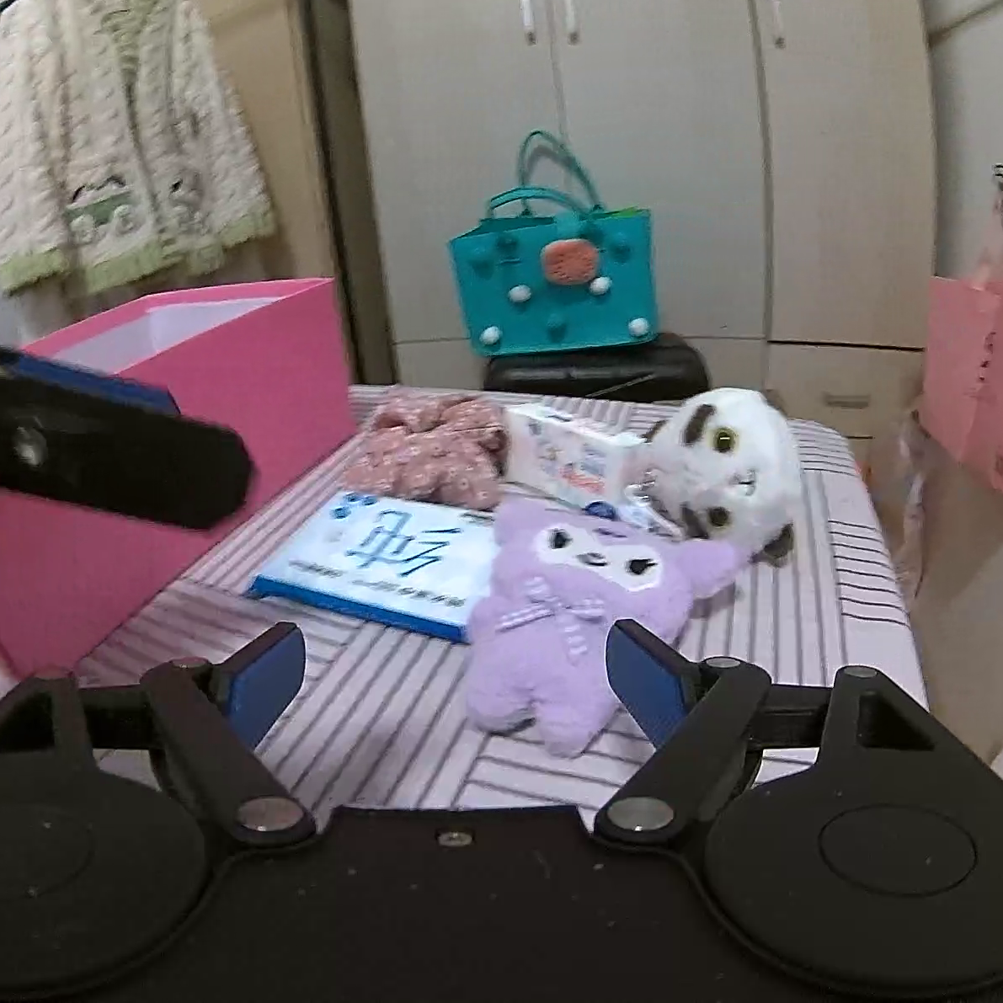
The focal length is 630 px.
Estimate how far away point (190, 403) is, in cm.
29.2
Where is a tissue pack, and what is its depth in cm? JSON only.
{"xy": [574, 448], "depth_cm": 31.2}
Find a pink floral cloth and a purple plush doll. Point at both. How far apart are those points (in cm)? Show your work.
Pink floral cloth: at (440, 448), depth ≈ 32.7 cm
Purple plush doll: at (566, 625), depth ≈ 19.8 cm
Gap in the image plane ≈ 7.9 cm
Depth gap = 32.7 - 19.8 = 12.9 cm
Straight-line distance = sqrt(gap in the image plane^2 + depth gap^2) = sqrt(7.9^2 + 12.9^2) = 15.1 cm
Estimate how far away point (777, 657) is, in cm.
21.1
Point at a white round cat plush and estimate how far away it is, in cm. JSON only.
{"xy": [734, 465], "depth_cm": 23.6}
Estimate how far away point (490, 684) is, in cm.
19.4
